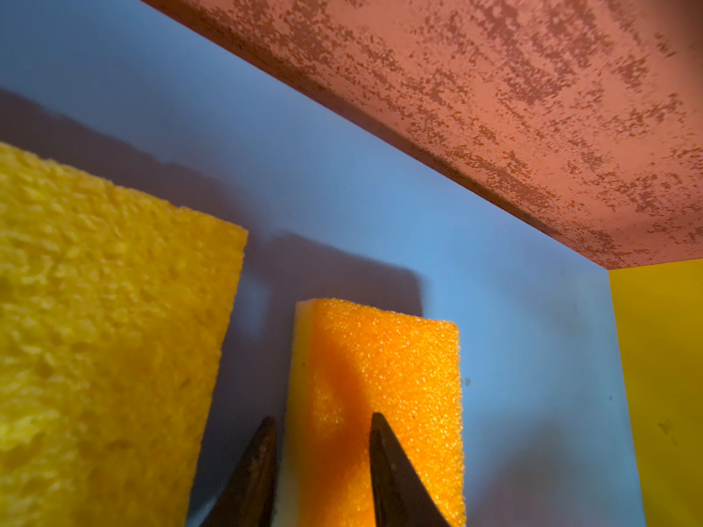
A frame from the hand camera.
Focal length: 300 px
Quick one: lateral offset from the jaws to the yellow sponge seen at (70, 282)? 5.8 cm to the left.
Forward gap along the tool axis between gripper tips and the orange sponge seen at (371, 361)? 1.3 cm.
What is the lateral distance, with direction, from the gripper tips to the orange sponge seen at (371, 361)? 1.6 cm to the right.
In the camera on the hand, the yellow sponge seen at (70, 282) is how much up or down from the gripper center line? 5.3 cm up.
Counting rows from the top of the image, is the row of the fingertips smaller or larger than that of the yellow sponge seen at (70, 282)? Larger.
